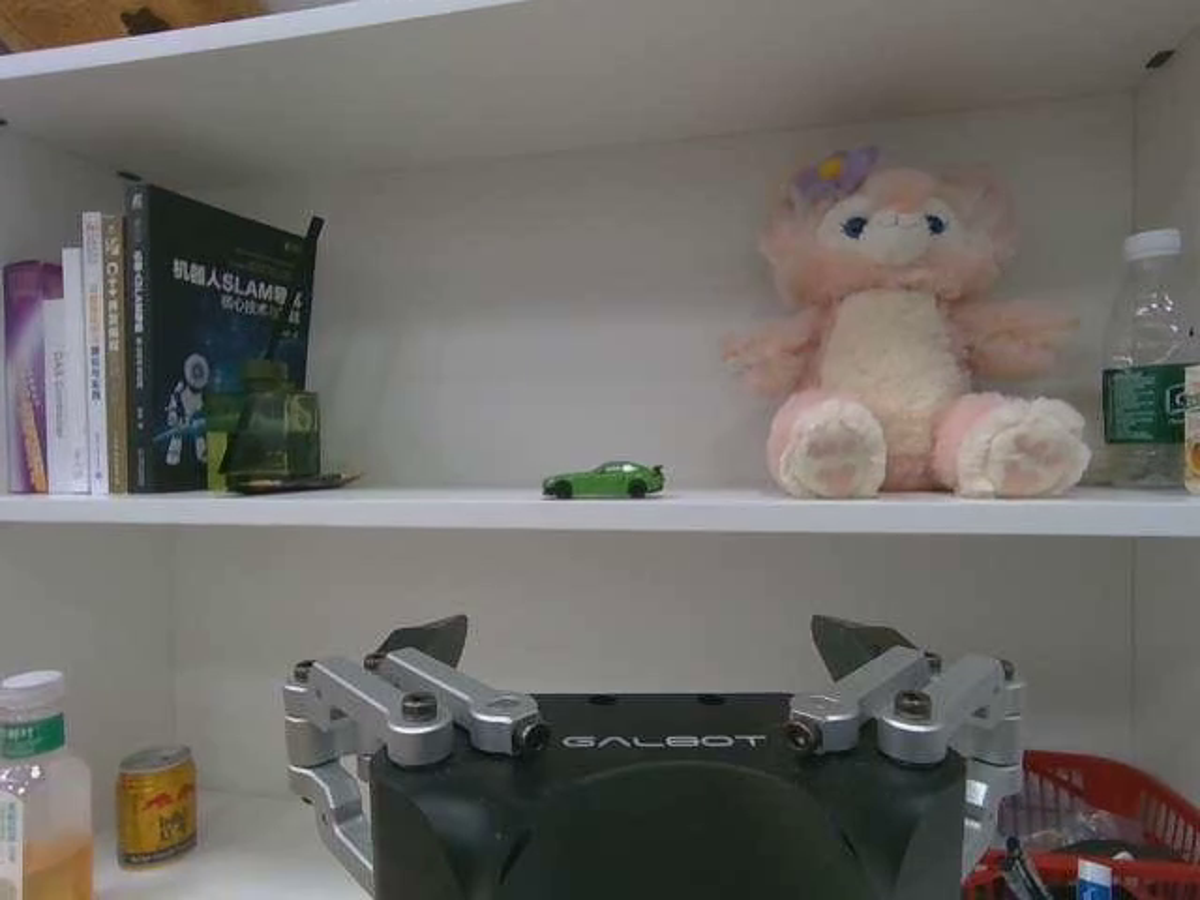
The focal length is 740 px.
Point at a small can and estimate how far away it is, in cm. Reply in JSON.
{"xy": [152, 803], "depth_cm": 66.8}
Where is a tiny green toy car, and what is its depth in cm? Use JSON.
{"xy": [604, 480], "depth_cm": 48.7}
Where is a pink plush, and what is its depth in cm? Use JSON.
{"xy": [902, 338], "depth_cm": 52.4}
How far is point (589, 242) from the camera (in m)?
0.711
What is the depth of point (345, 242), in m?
0.771
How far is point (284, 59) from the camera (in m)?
0.535
